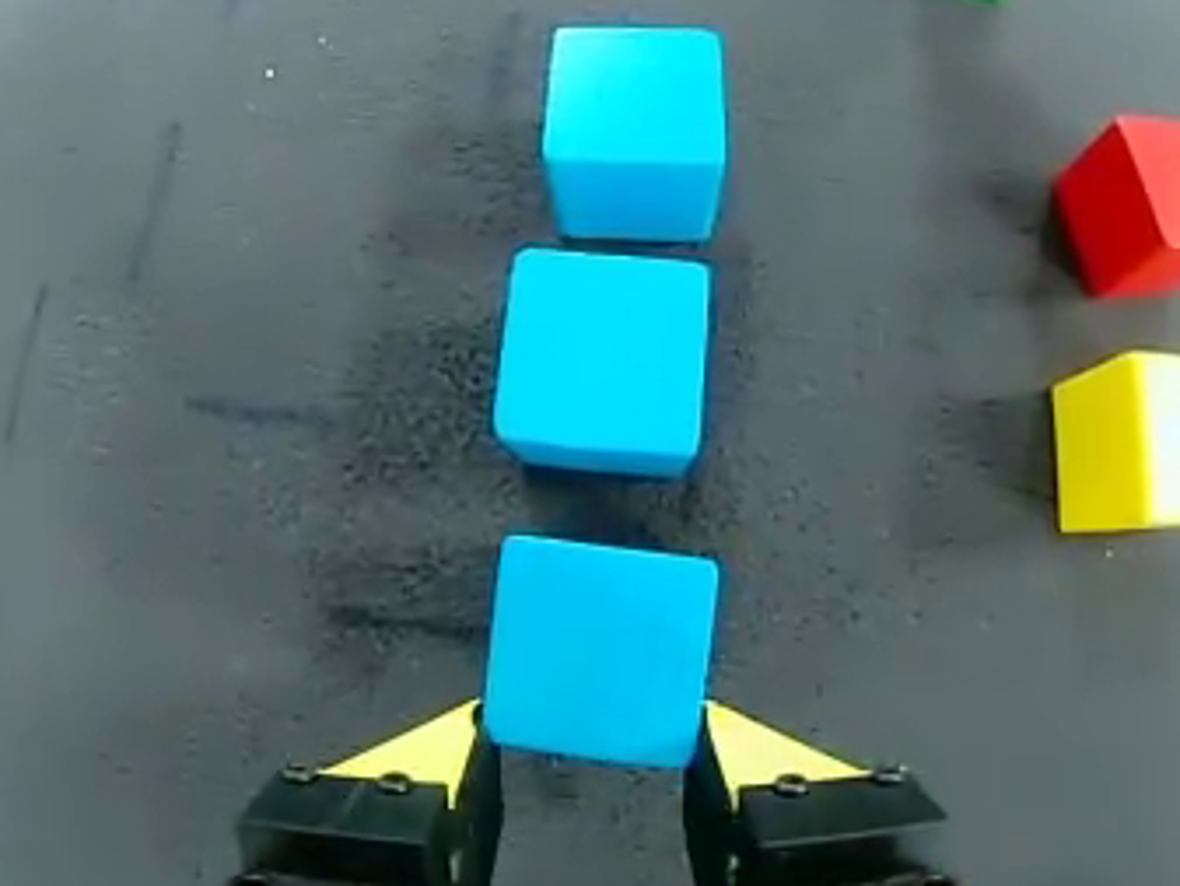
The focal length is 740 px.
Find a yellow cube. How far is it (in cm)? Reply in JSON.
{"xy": [1143, 418], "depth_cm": 10.2}
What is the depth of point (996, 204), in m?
0.141
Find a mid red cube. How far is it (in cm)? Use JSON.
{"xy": [1153, 215], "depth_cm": 10.8}
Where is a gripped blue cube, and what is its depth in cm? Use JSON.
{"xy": [600, 646], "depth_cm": 9.5}
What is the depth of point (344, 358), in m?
0.143
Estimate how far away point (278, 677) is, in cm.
13.2
